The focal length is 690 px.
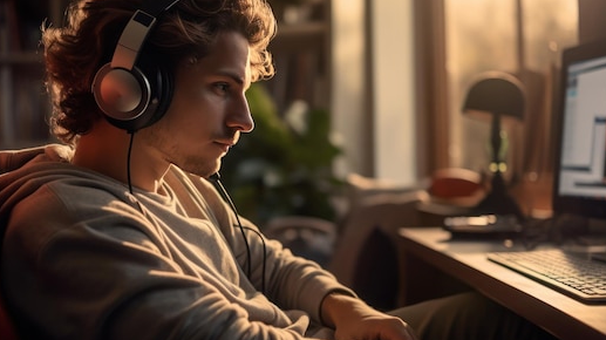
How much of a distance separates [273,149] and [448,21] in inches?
40.9

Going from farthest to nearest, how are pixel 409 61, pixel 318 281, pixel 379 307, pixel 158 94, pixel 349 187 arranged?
pixel 409 61 > pixel 349 187 > pixel 379 307 > pixel 318 281 > pixel 158 94

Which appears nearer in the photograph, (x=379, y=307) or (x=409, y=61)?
(x=379, y=307)

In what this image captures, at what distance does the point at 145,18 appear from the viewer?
865mm

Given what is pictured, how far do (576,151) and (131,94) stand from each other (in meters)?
0.92

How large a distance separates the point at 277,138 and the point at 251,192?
30cm

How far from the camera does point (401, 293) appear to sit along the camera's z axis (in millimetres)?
1826

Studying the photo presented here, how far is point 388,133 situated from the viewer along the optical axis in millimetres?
3523

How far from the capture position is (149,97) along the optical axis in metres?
0.86

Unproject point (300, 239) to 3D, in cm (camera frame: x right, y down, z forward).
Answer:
(-1, 26, 257)

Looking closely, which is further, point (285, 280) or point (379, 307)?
point (379, 307)

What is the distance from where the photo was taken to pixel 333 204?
342cm

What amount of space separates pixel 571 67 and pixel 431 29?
172 cm

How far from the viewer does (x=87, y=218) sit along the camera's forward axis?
29.9 inches

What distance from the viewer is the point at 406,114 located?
3444 mm

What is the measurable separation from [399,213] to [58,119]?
1279 mm

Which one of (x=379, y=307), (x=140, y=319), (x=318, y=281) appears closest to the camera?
(x=140, y=319)

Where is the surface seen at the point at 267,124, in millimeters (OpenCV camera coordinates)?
(-172, -220, 3352)

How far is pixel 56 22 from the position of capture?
12.2 feet

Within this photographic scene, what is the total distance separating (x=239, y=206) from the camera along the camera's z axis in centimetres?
332

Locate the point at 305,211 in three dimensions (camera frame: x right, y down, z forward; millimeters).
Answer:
(11, 202, 3336)

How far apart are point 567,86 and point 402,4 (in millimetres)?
2098

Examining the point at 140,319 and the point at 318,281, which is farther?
the point at 318,281
